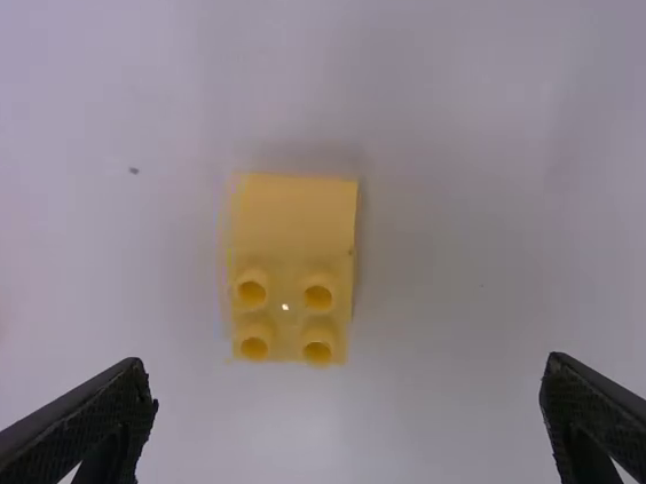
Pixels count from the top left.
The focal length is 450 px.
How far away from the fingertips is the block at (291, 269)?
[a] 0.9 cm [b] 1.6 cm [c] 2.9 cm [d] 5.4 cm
[c] 2.9 cm
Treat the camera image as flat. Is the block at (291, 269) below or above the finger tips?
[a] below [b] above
[b] above
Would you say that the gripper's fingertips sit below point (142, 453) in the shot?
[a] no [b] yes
[a] no
